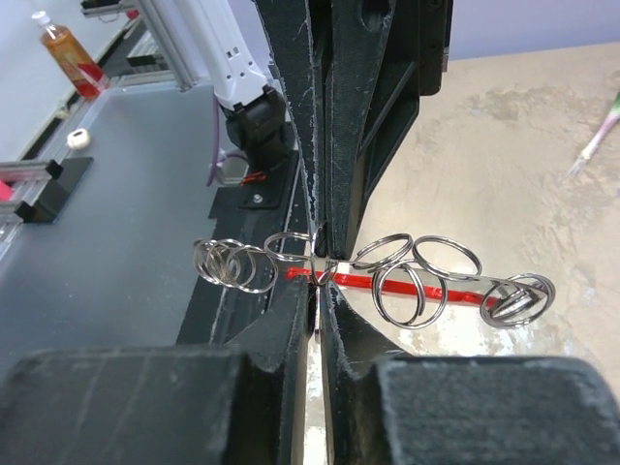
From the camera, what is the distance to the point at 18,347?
0.541m

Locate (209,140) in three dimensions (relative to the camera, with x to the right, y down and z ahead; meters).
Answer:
(-0.206, -0.186, 0.726)

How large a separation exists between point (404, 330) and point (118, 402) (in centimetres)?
44.6

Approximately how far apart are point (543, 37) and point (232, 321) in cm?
74.0

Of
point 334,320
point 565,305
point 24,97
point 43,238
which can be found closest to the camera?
point 334,320

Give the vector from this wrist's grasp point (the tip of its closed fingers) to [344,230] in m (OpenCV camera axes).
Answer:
(0.011, -0.021, -0.019)

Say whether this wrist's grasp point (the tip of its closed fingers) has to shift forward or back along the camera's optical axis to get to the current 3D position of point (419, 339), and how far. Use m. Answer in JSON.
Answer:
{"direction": "forward", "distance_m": 0.291}

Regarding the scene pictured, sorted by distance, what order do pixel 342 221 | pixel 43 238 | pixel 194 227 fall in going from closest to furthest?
pixel 342 221 → pixel 194 227 → pixel 43 238

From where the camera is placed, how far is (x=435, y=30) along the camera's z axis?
137 millimetres

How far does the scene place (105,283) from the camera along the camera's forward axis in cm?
57.7

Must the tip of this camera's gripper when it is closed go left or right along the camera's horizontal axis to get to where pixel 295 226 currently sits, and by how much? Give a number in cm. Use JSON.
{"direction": "left", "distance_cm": 3.1}

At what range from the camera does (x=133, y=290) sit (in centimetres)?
55.8

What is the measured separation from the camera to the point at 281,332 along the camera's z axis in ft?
0.291

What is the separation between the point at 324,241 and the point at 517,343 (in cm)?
37.3

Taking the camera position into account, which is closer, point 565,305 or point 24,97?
point 565,305

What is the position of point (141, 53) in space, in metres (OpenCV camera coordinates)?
(-0.496, -0.521, 1.065)

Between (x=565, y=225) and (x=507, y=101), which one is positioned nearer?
(x=565, y=225)

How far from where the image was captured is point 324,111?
121 mm

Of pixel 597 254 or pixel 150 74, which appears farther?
pixel 150 74

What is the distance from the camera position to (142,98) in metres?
0.872

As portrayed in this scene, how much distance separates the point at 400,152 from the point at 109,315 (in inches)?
19.79

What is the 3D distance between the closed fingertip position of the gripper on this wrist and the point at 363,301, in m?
0.342

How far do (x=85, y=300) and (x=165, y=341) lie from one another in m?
0.167

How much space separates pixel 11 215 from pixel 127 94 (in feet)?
1.248

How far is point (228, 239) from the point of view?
21.06 inches

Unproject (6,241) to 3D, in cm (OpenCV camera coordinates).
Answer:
(-56.4, 0.6, 68.1)

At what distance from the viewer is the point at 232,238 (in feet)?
1.891
